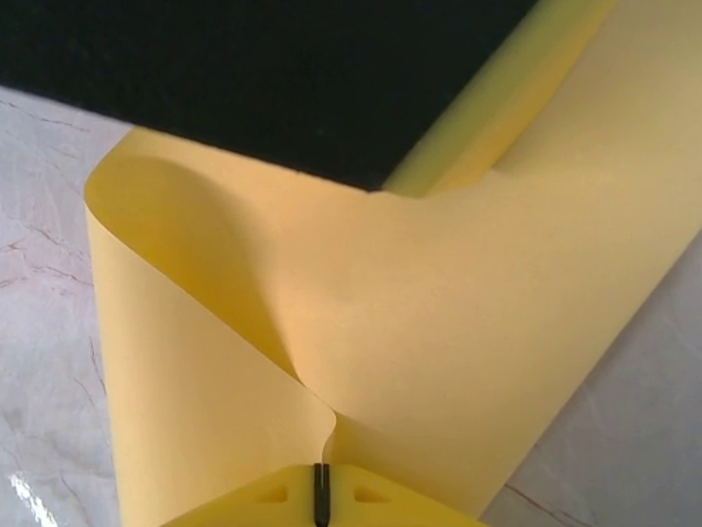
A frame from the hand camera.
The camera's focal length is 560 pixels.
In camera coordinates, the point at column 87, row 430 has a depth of 11.7 centimeters.
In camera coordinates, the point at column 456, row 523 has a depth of 6.9 centimeters.
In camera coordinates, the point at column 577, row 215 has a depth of 8.6 centimeters.
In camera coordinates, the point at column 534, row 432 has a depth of 8.6 centimeters.
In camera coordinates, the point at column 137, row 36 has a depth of 3.5 centimeters.
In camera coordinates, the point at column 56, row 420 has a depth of 12.0 centimeters.
